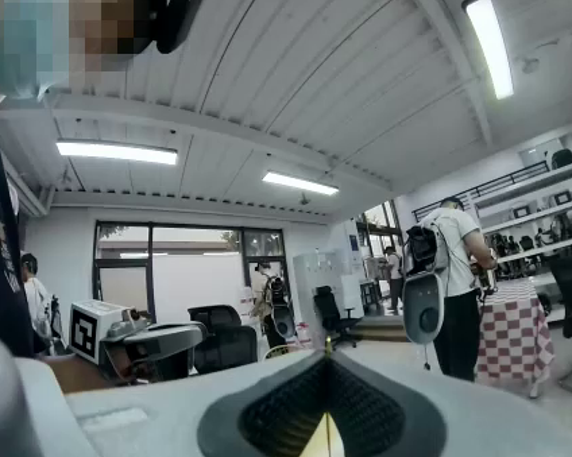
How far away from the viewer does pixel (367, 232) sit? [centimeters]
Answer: 595.2 cm
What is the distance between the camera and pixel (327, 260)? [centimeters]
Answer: 463.0 cm
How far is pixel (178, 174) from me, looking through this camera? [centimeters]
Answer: 307.0 cm
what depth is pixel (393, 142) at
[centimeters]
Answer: 276.0 cm
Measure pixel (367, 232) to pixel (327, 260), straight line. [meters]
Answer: 2.137 m
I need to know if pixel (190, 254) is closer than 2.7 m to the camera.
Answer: no
